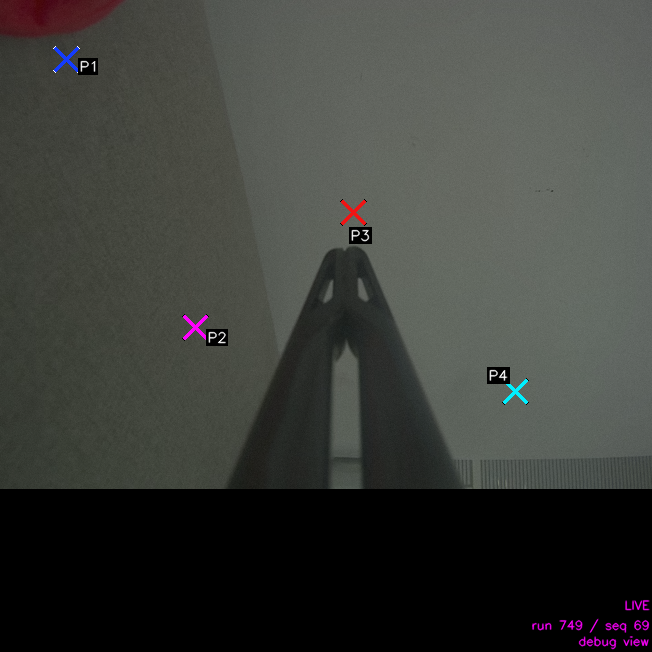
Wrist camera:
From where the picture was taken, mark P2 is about 279 mm away.
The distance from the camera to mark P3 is 645 mm.
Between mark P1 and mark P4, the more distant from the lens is mark P4.
